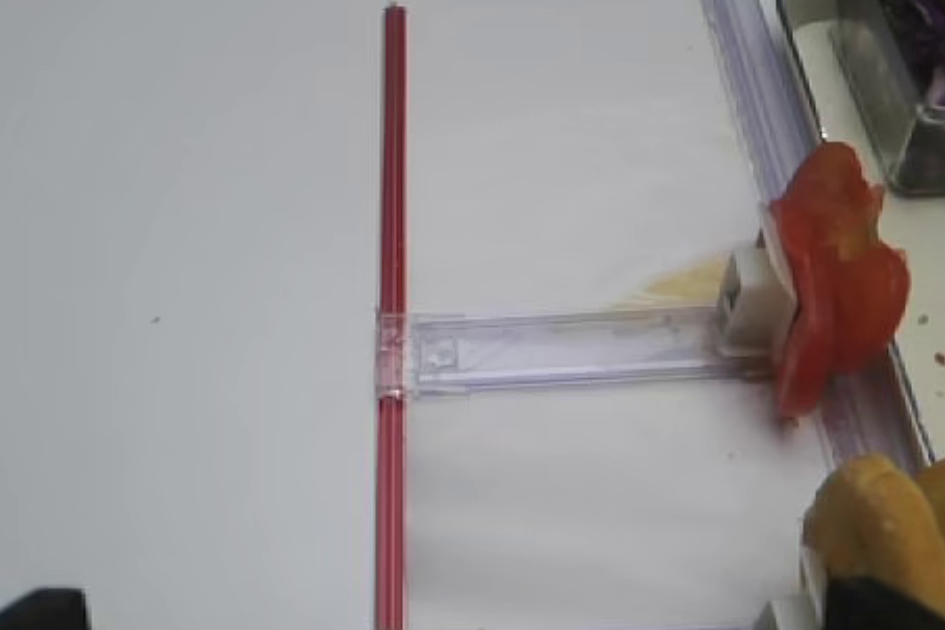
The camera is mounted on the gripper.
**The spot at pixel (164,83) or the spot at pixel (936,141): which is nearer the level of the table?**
spot at pixel (164,83)

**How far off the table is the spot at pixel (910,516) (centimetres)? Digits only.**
9.7

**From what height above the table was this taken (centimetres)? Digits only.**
32.7

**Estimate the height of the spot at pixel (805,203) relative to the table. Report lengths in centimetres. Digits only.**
4.1

